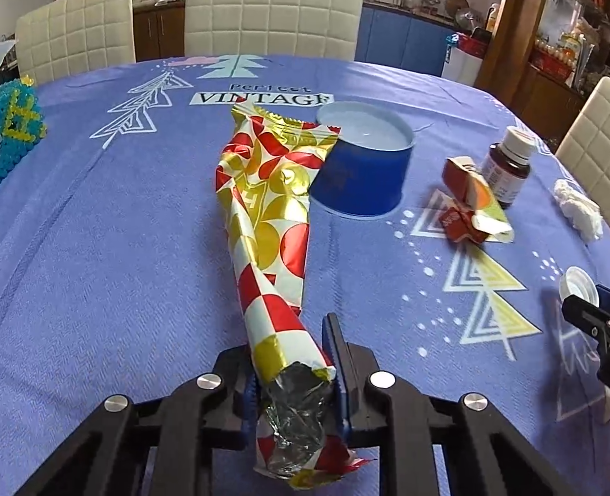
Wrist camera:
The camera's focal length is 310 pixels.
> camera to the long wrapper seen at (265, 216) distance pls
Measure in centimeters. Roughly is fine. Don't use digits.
Fourteen centimetres.
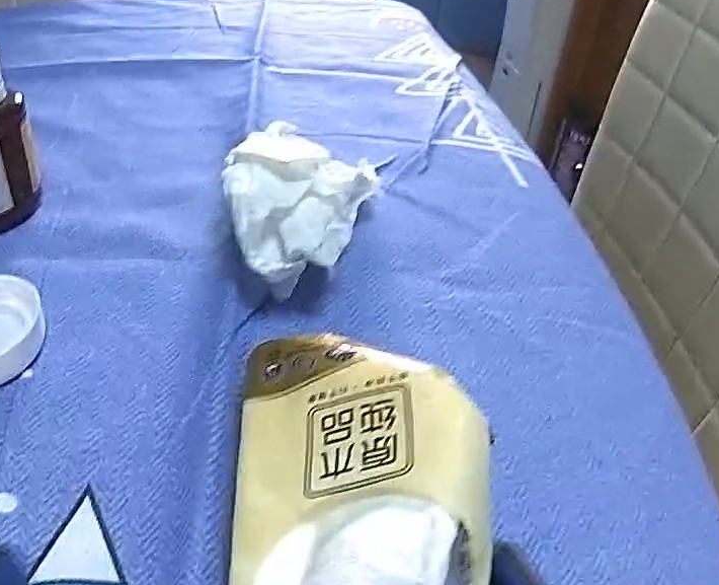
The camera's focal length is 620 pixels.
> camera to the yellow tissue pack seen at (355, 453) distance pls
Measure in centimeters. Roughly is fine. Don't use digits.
Twelve centimetres.
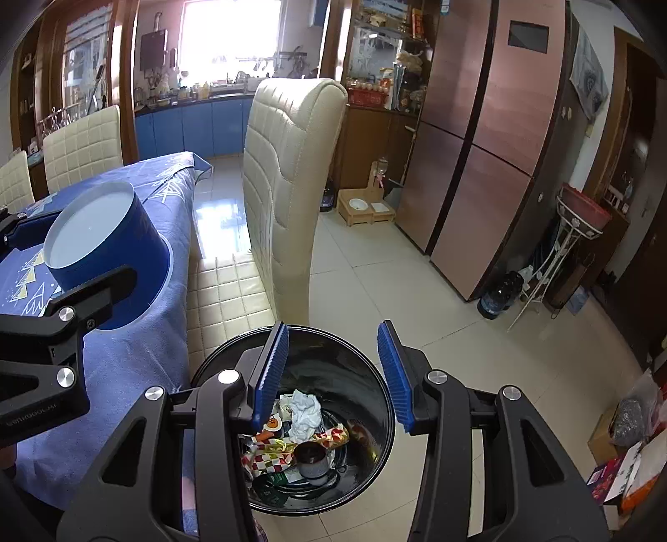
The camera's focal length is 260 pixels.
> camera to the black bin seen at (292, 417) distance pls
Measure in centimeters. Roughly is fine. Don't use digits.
Thirty-nine centimetres.
